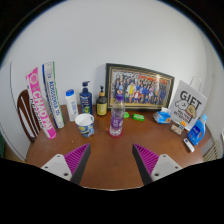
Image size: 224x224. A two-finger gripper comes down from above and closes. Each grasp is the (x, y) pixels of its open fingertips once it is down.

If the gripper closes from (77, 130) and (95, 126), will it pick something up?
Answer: Yes

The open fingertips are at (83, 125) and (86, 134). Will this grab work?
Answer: Yes

